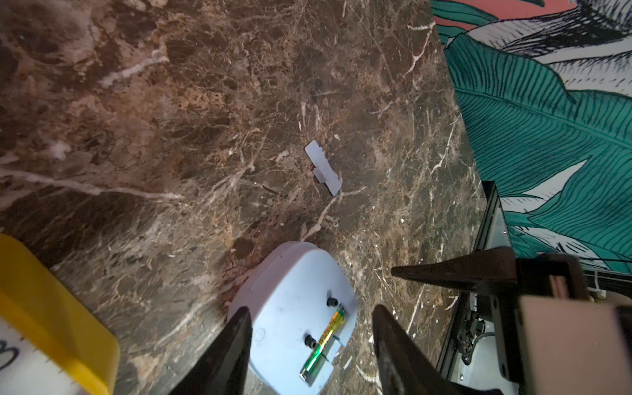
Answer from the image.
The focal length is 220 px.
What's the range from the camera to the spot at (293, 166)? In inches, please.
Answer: 8.2 inches
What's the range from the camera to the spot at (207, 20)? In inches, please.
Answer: 6.6 inches
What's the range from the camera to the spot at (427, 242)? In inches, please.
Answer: 14.2 inches
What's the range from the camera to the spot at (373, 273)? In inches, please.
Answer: 10.8 inches
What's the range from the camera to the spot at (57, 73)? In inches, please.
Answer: 4.7 inches
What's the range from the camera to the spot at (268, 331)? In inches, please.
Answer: 5.2 inches
